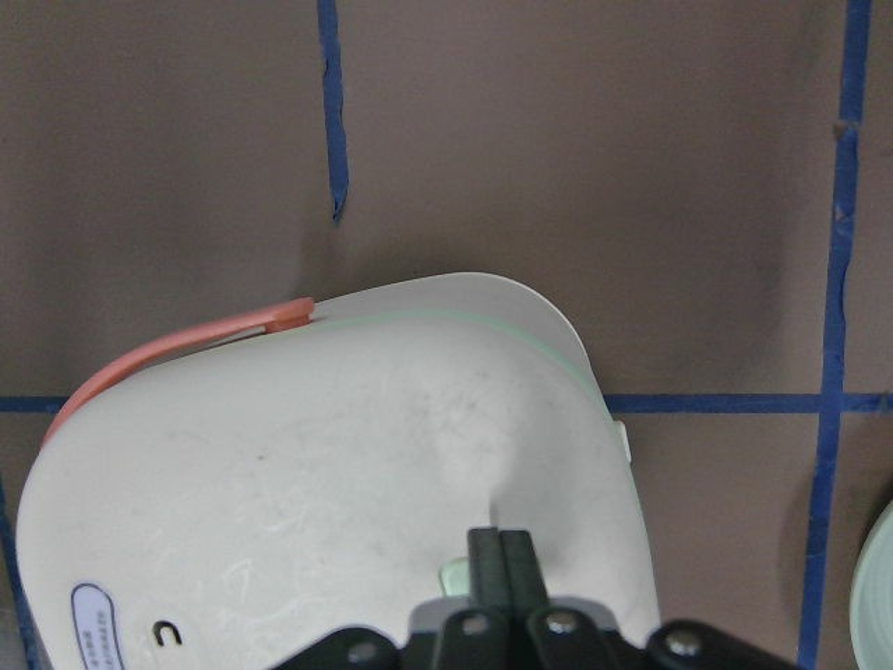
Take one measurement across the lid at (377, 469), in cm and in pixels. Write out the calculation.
Physical size ≈ 17.1 cm
Opposite edges: (23, 495), (629, 452)
Size in pixels = √((629 - 23)² + (495 - 452)²) = 608 px
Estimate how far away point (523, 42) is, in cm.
30.6
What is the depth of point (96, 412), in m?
0.18
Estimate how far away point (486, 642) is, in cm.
10.8
